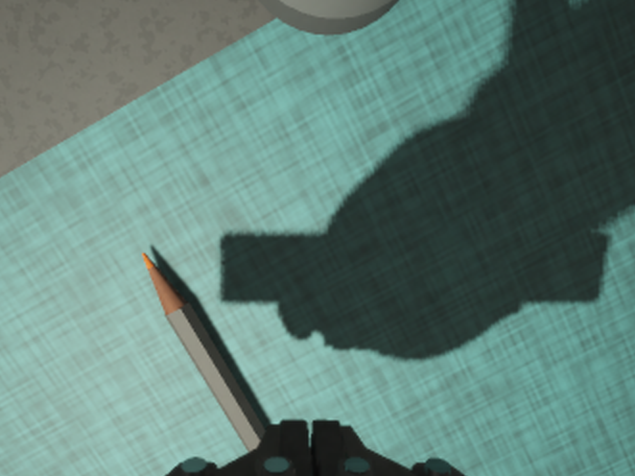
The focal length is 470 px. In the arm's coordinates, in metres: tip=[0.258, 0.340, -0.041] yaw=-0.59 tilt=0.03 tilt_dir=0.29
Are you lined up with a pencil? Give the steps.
Pencil: at (208, 359)
Going straight down, the gripper lands at: (296, 370)
Gap right in the image ~ -0.028 m
Gap up in the image ~ 0.008 m
Image right, in the arm's axes = (cos(yaw), sin(yaw)) = (cos(-0.59), sin(-0.59)) = (0.831, -0.556)
Image up, in the arm's axes = (-sin(yaw), cos(yaw)) = (0.556, 0.831)
Move = gap right * image right + gap up * image up = -0.028 * (0.831, -0.556) + 0.008 * (0.556, 0.831) = (-0.019, 0.022) m
New position = tip + move = (0.258, 0.340) + (-0.019, 0.022) = (0.239, 0.362) m
Distance to move = sqrt((-0.019)**2 + 0.022**2) = 0.029 m
Lined up (within 0.02 m)? 0.029 >= 0.02, so no
